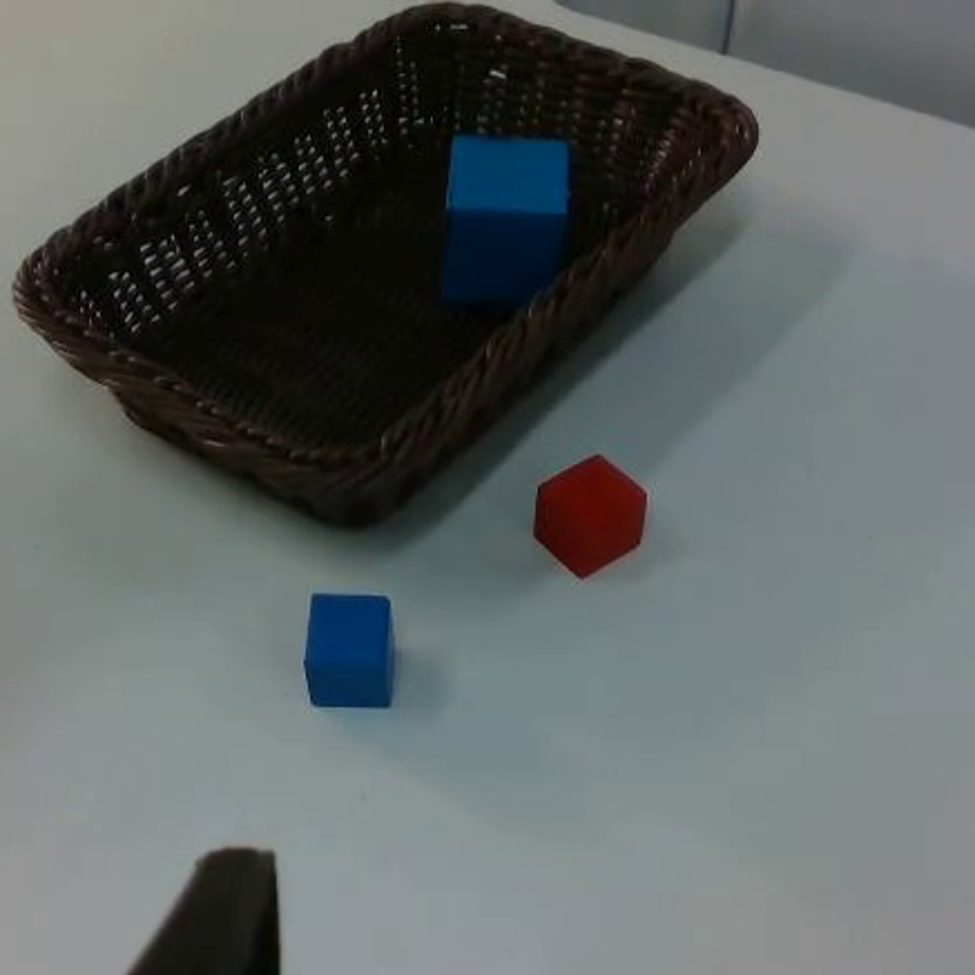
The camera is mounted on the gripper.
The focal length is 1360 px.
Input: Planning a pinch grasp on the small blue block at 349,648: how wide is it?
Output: around 3.0 cm
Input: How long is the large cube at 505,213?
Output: around 7.1 cm
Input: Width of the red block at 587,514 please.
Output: around 4.1 cm
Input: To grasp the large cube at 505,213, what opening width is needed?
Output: around 4.9 cm
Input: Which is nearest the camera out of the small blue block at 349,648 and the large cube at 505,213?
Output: the small blue block
